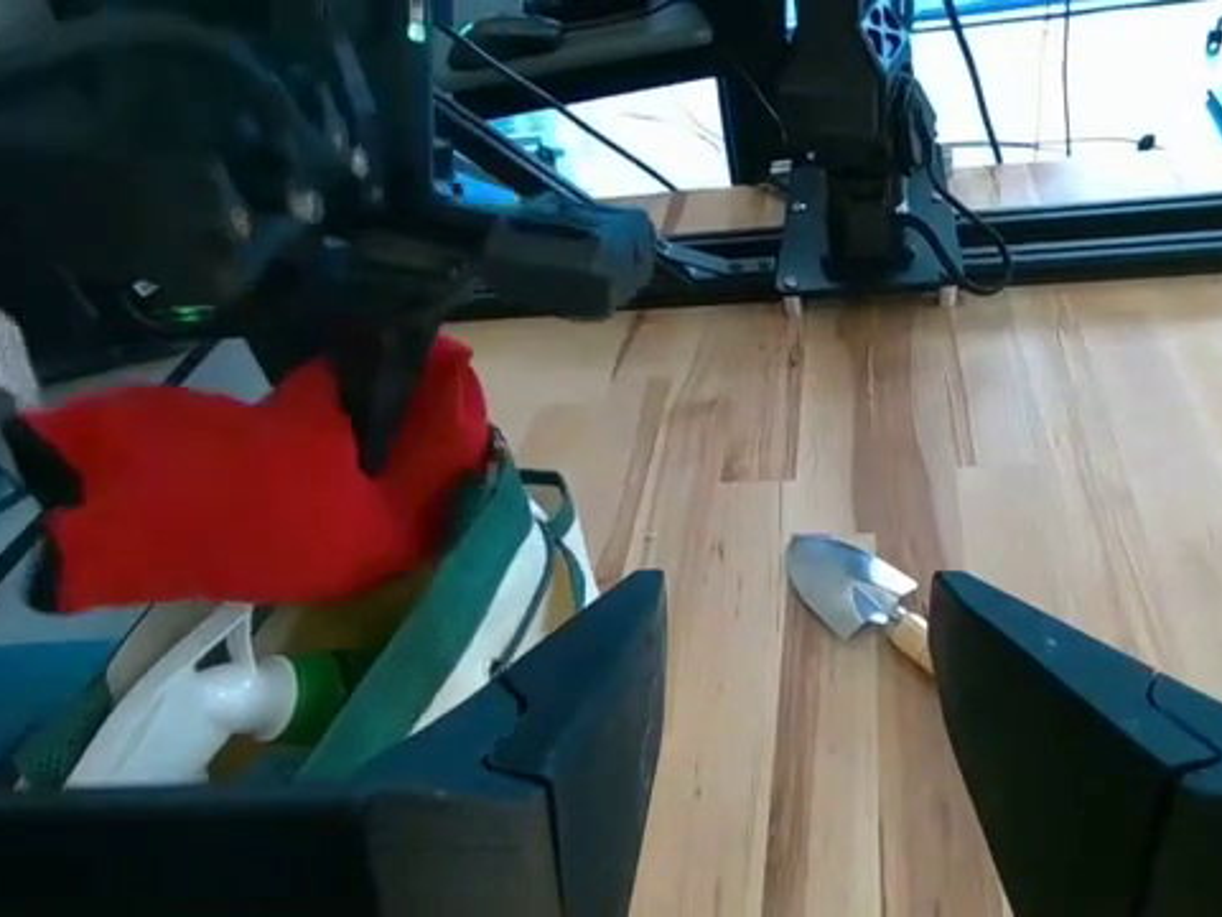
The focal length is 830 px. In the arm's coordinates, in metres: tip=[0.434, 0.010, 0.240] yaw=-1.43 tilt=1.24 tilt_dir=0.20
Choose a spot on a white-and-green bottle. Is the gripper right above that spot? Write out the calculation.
White-and-green bottle: pixel (184, 714)
Going straight down, the gripper lands: below the picture
Error right in the picture: about -0.189 m
Error up in the picture: about 0.062 m
Picture right, in the arm's axes = (cos(yaw), sin(yaw)) = (cos(-1.43), sin(-1.43)) = (0.140, -0.990)
Picture up, in the arm's axes = (-sin(yaw), cos(yaw)) = (0.990, 0.140)
Move = error right * picture right + error up * picture up = -0.189 * (0.140, -0.990) + 0.062 * (0.990, 0.140) = (0.035, 0.196) m
Goal = tip + move = (0.434, 0.010) + (0.035, 0.196) = (0.469, 0.206) m
Distance to move = sqrt(0.035^2 + 0.196^2) = 0.199 m
Lined up (within 0.02 m)? 0.199 >= 0.02, so no
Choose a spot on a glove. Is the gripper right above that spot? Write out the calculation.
Glove: pixel (260, 485)
Going straight down, the gripper lands: below the picture
Error right in the picture: about -0.151 m
Error up in the picture: about 0.097 m
Picture right, in the arm's axes = (cos(yaw), sin(yaw)) = (cos(-1.43), sin(-1.43)) = (0.140, -0.990)
Picture up, in the arm's axes = (-sin(yaw), cos(yaw)) = (0.990, 0.140)
Move = error right * picture right + error up * picture up = -0.151 * (0.140, -0.990) + 0.097 * (0.990, 0.140) = (0.075, 0.163) m
Goal = tip + move = (0.434, 0.010) + (0.075, 0.163) = (0.509, 0.173) m
Distance to move = sqrt(0.075^2 + 0.163^2) = 0.179 m
Lined up (within 0.02 m)? 0.179 >= 0.02, so no
